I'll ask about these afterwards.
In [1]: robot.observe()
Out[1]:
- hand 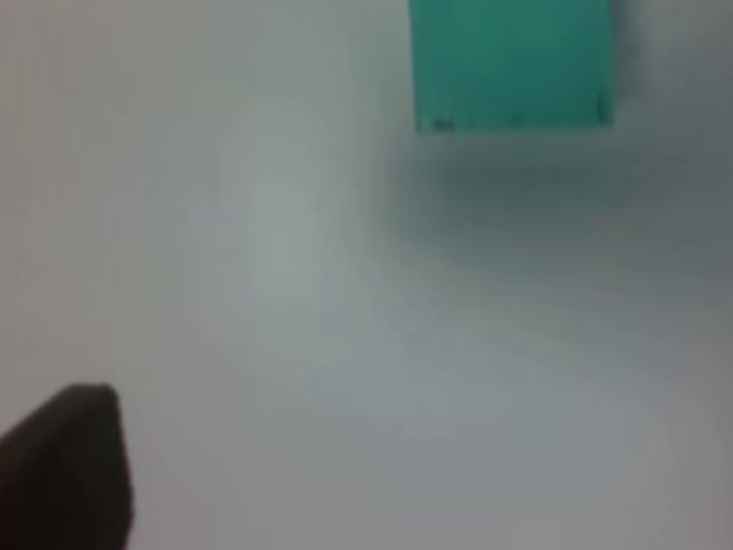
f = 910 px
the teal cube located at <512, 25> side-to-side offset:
1.8 centimeters right
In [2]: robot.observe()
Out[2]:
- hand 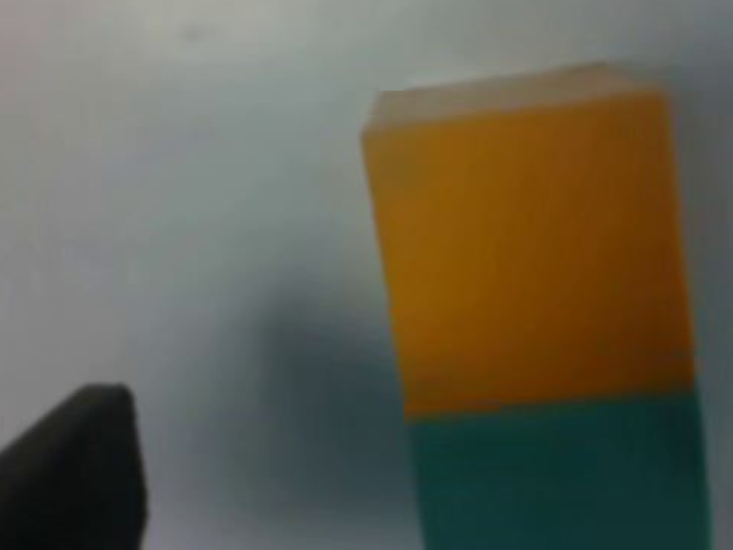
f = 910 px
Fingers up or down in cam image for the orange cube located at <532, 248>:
Up
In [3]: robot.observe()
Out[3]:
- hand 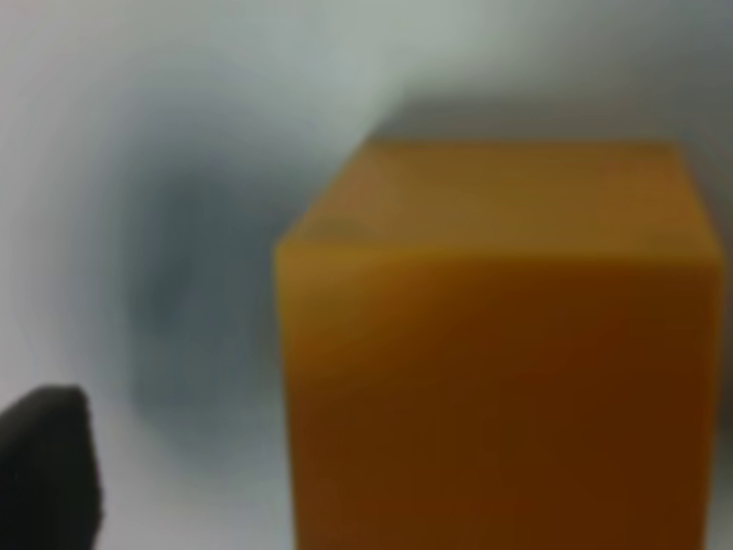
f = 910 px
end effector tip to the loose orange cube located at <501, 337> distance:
3.5 centimeters
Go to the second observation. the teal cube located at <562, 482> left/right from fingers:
1.6 centimeters right
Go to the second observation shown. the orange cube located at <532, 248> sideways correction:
1.1 centimeters right
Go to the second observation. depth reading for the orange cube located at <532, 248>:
11.0 centimeters
